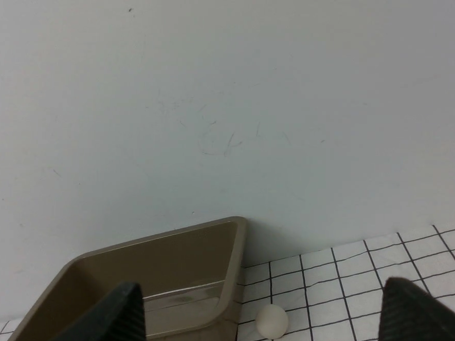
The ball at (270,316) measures 3.8cm across.
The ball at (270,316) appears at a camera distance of 55.3cm.
